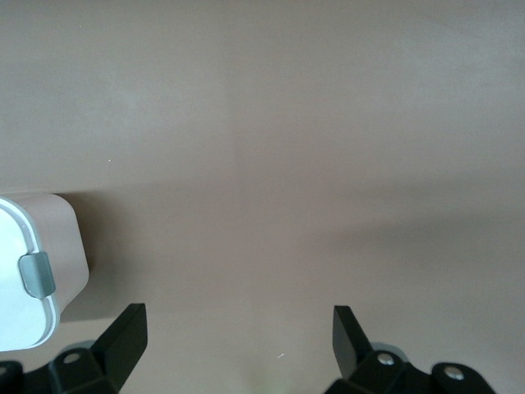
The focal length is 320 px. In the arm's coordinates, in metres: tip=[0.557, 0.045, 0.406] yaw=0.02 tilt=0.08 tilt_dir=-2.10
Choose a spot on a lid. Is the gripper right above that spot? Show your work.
Lid: pixel (29, 312)
Spot straight below the gripper: (265, 190)
Error right in the image ~ -0.332 m
Error up in the image ~ -0.150 m
Image right, in the arm's axes = (cos(yaw), sin(yaw)) = (cos(0.02), sin(0.02)) = (1.000, 0.020)
Image up, in the arm's axes = (-sin(yaw), cos(yaw)) = (-0.020, 1.000)
Move = error right * image right + error up * image up = -0.332 * (1.000, 0.020) + (-0.150) * (-0.020, 1.000) = (-0.329, -0.157) m
New position = tip + move = (0.557, 0.045) + (-0.329, -0.157) = (0.228, -0.112) m
Distance to move = sqrt((-0.329)**2 + (-0.157)**2) = 0.365 m
Lined up (within 0.02 m)? 0.365 >= 0.02, so no
